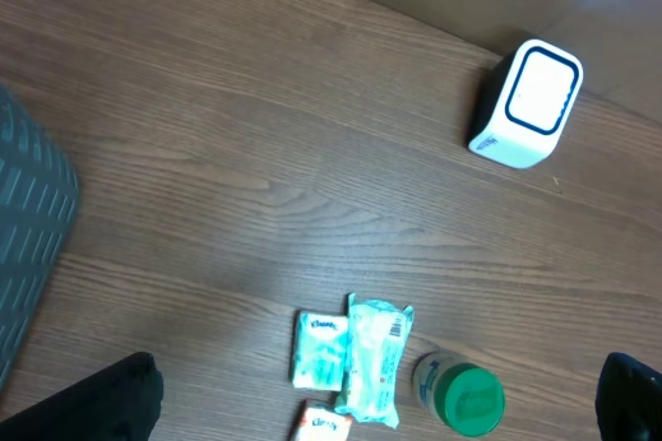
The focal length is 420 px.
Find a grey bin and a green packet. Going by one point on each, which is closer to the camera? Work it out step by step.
Grey bin: pixel (15, 185), depth ≈ 26.3 cm
Green packet: pixel (380, 324), depth ≈ 44.4 cm
Depths: 26.3 < 44.4
Answer: grey bin
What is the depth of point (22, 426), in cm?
6.2
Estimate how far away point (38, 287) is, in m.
0.363
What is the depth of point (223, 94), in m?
0.446
